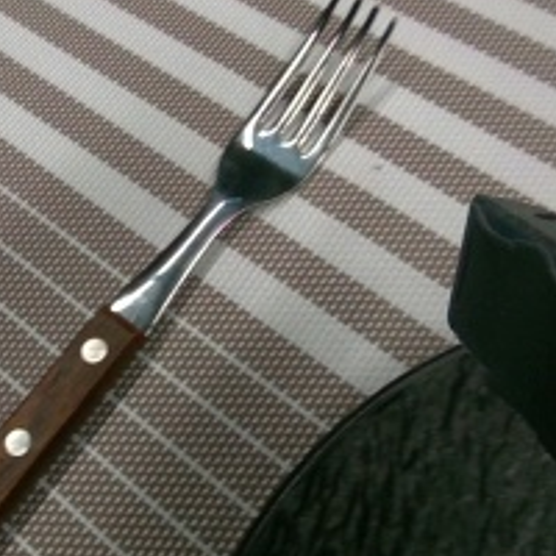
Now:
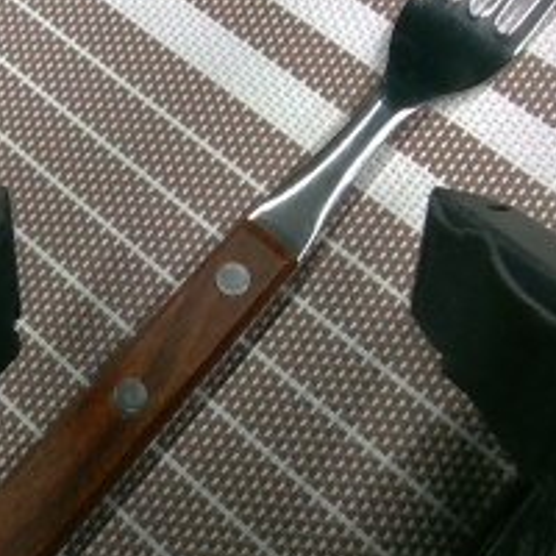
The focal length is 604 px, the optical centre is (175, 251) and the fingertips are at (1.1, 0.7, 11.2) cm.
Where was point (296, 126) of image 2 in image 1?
[152, 232]
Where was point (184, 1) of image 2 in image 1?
[71, 141]
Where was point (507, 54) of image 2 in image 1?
[307, 169]
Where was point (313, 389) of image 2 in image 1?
[165, 432]
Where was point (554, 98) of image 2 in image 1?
[343, 201]
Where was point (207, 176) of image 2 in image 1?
[86, 273]
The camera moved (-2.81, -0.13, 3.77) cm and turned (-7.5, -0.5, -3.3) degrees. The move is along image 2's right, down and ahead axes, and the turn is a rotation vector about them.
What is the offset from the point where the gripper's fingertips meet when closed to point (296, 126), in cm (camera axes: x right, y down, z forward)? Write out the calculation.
Match in image 1: (152, 232)
Lens distortion: small
Without the rotation = (152, 232) rotated by (7.5, 0.5, 3.3) degrees = (160, 151)
Disparity in x = 160 − 296 = -136 px
Pixels from centre = 160 − 175 = -15 px
Depth = (focal length × move right − pixels from centre × move ahead) ÷ disparity = (604 × (-2.81) − (-15) × 3.77) ÷ (-136) = (-1697.24 − (-56.55)) ÷ (-136) = -1640.69 ÷ (-136) = 12.1 cm
Right of the camera = (x − centre x) × depth ÷ focal length = (296 − 175) × 12.1 ÷ 604 = 2.4 cm
Down from the camera = (y − centre y) × depth ÷ focal length = (126 − 251) × 12.1 ÷ 604 = -2.5 cm
From the fingertips = (right, down, depth) − fingertips = (2.4, -2.5, 12.1) − (1.1, 0.7, 11.2) = (1.3, -3.2, 0.9) cm
Between the fingers? no
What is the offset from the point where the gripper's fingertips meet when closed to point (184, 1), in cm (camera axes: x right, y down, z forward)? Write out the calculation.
Match in image 1: (71, 141)
Lens distortion: small
Without the rotation = (71, 141) rotated by (7.5, 0.5, 3.3) degrees = (82, 51)
Disparity in x = 82 − 184 = -102 px
Pixels from centre = 82 − 175 = -93 px
Depth = (focal length × move right − pixels from centre × move ahead) ÷ disparity = (604 × (-2.81) − (-93) × 3.77) ÷ (-102) = (-1697.24 − (-350.61)) ÷ (-102) = -1346.63 ÷ (-102) = 13.2 cm
Right of the camera = (x − centre x) × depth ÷ focal length = (184 − 175) × 13.2 ÷ 604 = 0.2 cm
Down from the camera = (y − centre y) × depth ÷ focal length = (1 − 251) × 13.2 ÷ 604 = -5.5 cm
From the fingertips = (right, down, depth) − fingertips = (0.2, -5.5, 13.2) − (1.1, 0.7, 11.2) = (-0.9, -6.2, 2.0) cm
Between the fingers? no
